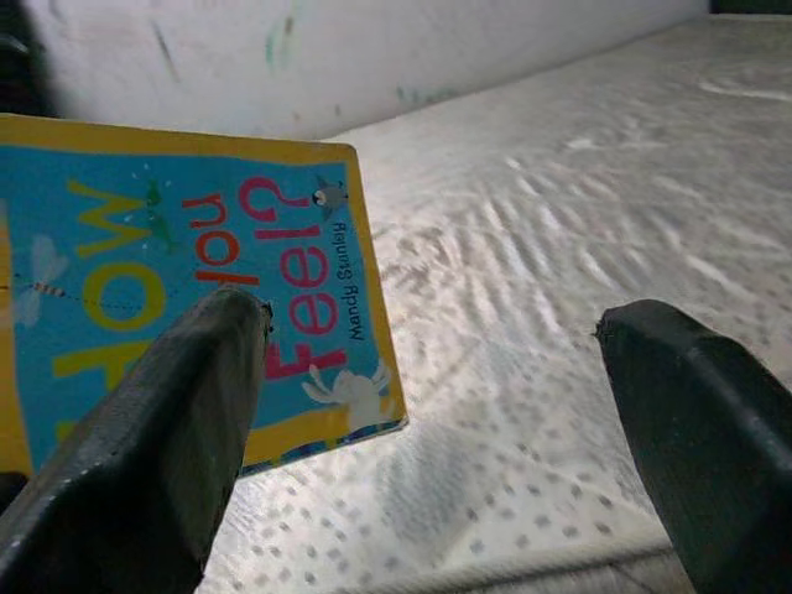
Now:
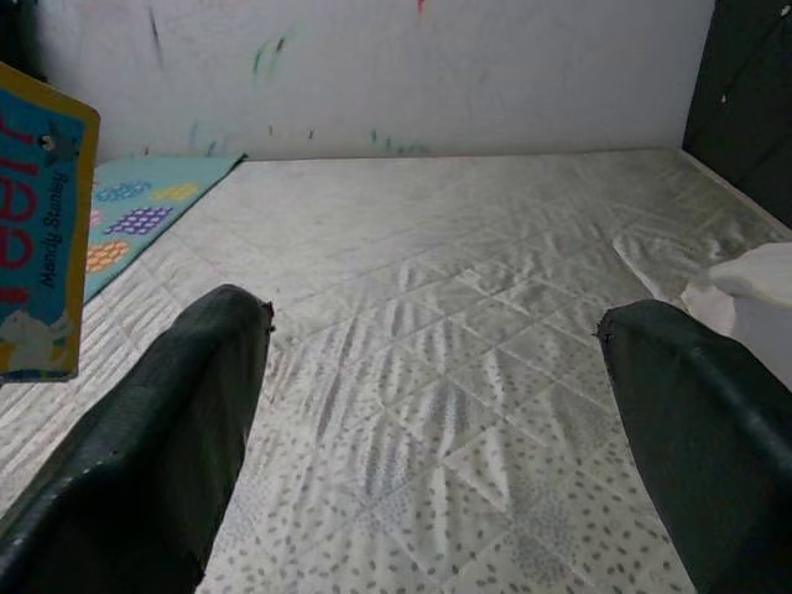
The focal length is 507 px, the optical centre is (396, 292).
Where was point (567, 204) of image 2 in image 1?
[630, 79]
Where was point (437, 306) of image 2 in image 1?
[567, 169]
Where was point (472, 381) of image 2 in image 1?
[656, 198]
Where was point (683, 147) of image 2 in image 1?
[713, 11]
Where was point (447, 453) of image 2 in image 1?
[682, 245]
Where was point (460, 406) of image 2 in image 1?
[662, 215]
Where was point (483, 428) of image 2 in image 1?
[702, 220]
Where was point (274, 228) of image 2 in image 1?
hidden
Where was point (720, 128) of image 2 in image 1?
out of view
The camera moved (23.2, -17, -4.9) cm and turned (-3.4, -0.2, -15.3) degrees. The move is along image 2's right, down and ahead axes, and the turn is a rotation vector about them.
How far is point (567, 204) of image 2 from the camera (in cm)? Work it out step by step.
Match in image 1: (630, 79)
Lens distortion: small
With the camera's turn undone = (630, 79) rotated by (3.4, 0.2, 15.3) degrees = (691, 115)
Parallax in x = 691 − 567 = 124 px
Pixels from centre = 691 − 396 = 295 px
Depth = (focal length × move right − pixels from centre × move ahead) / parallax = (507 × 23.2 − 295 × (-4.9)) / 124 = (11762.4 − (-1445.5)) / 124 = 13207.9 / 124 = 106.5 cm
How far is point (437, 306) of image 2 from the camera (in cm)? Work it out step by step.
Match in image 1: (567, 169)
Lens distortion: small
With the camera's turn undone = (567, 169) rotated by (3.4, 0.2, 15.3) degrees = (602, 188)
Parallax in x = 602 − 437 = 165 px
Pixels from centre = 602 − 396 = 206 px
Depth = (focal length × move right − pixels from centre × move ahead) / parallax = (507 × 23.2 − 206 × (-4.9)) / 165 = (11762.4 − (-1009.4)) / 165 = 12771.8 / 165 = 77.4 cm
